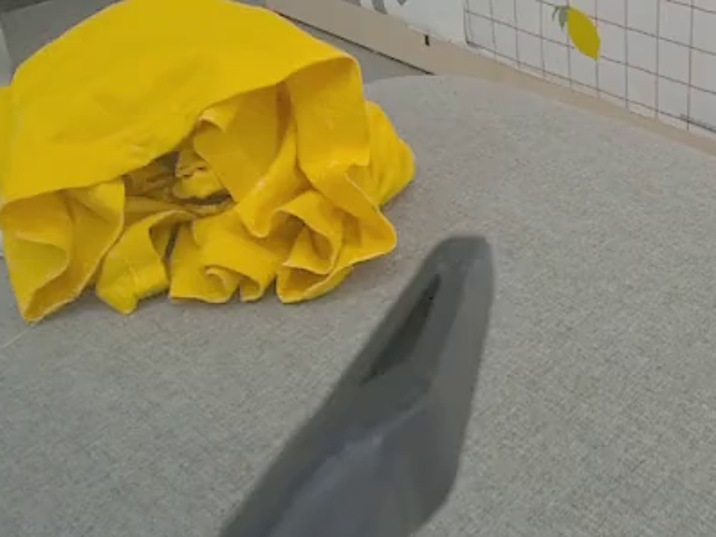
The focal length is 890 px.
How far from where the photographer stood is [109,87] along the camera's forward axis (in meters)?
0.404

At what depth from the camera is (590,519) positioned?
26.9 cm

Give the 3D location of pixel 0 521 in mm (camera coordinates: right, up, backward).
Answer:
(-107, -79, -330)

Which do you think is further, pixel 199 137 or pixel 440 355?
pixel 199 137

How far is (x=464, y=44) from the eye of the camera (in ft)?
4.444

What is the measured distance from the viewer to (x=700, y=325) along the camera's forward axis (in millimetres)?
331

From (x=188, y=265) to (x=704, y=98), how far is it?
0.810 meters

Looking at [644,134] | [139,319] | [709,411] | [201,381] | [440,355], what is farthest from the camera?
[644,134]

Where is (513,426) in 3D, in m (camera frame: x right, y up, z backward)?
(0.052, -0.054, -0.307)

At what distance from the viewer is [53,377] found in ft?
1.263

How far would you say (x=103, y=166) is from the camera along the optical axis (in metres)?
0.397

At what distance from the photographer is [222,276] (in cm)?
39.2

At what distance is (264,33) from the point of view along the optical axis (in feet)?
1.310

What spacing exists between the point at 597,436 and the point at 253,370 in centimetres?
13.4

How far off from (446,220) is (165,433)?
15.0cm

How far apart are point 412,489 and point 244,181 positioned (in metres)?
0.321

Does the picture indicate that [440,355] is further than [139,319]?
No

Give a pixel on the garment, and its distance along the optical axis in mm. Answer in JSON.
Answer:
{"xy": [181, 143], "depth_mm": 399}
